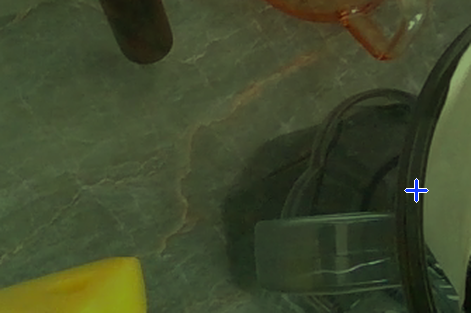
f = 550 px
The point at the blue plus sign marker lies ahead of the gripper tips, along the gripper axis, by 1.1 cm.
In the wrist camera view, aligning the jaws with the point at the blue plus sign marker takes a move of 2.0 cm right and 1.1 cm up.
